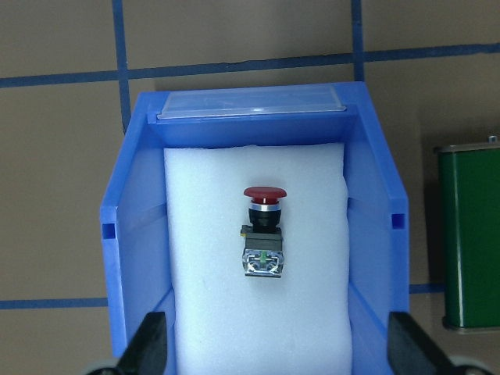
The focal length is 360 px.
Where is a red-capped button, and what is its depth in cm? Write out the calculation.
Position in the image: (262, 194)
Opposite edges: (246, 195), (286, 195)
Size in pixels = 286 - 246 = 40 px
Real size ~ 3.4 cm
Depth = focal length * real size / size in pixels = 360 * 3.4 / 40 = 30.6 cm
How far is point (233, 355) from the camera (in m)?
0.355
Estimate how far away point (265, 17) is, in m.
0.359
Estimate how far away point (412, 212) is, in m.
0.367
